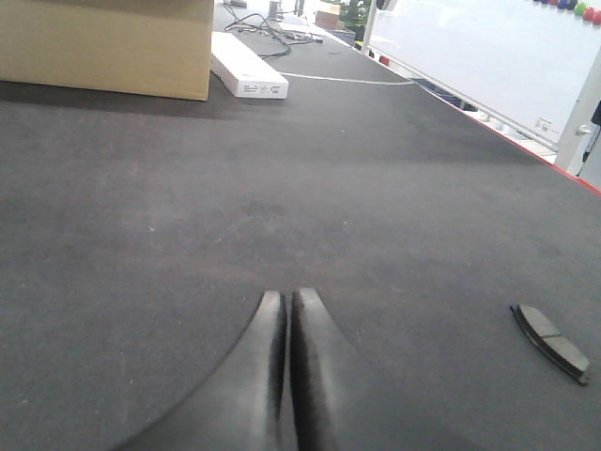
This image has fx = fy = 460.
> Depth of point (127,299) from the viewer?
I'd say 0.474 m.
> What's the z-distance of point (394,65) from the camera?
Roughly 1.804 m.
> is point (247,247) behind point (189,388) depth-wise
yes
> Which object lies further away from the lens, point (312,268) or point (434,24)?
Looks like point (434,24).
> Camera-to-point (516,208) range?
Estimated at 0.838 m.
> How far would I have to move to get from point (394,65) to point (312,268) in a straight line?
approx 1.426 m
